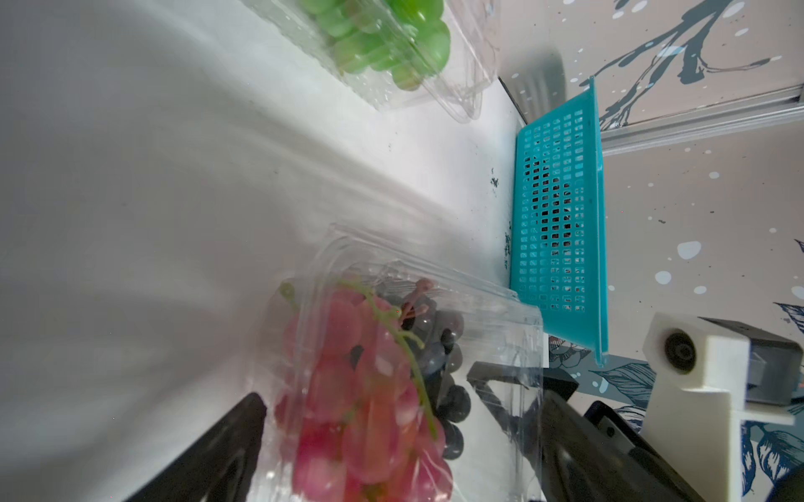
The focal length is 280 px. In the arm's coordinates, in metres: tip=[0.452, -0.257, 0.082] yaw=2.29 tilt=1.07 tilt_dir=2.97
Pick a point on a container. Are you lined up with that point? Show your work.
Container: pixel (297, 469)
Spot straight below the gripper: (291, 371)
Gap right in the picture ≈ -0.024 m (measured in the arm's xy plane; from this camera angle, the point appears right of the landing spot)
Gap up in the picture ≈ -0.015 m
Picture right, in the arm's axes = (cos(yaw), sin(yaw)) = (cos(2.29), sin(2.29)) = (-0.659, 0.752)
Picture up, in the arm's axes = (-sin(yaw), cos(yaw)) = (-0.752, -0.659)
Move = gap right × picture right + gap up × picture up = -0.024 × (-0.659, 0.752) + (-0.015) × (-0.752, -0.659) = (0.027, -0.008) m
Target = tip + move = (0.452, -0.257) + (0.027, -0.008) = (0.479, -0.265) m
Length of the move = √(0.027² + (-0.008)²) = 0.028 m
Lined up (within 0.02 m)? 0.028 ≥ 0.02, so no
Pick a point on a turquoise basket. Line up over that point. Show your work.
Turquoise basket: pixel (559, 220)
Spot straight below the gripper: (291, 371)
Gap right in the picture ≈ 0.327 m
Gap up in the picture ≈ 0.109 m
Picture right, in the arm's axes = (cos(yaw), sin(yaw)) = (cos(2.29), sin(2.29)) = (-0.659, 0.752)
Picture up, in the arm's axes = (-sin(yaw), cos(yaw)) = (-0.752, -0.659)
Move = gap right × picture right + gap up × picture up = 0.327 × (-0.659, 0.752) + 0.109 × (-0.752, -0.659) = (-0.297, 0.174) m
Target = tip + move = (0.452, -0.257) + (-0.297, 0.174) = (0.155, -0.083) m
Length of the move = √((-0.297)² + 0.174²) = 0.344 m
Lined up before the move (within 0.02 m)? 0.344 ≥ 0.02, so no
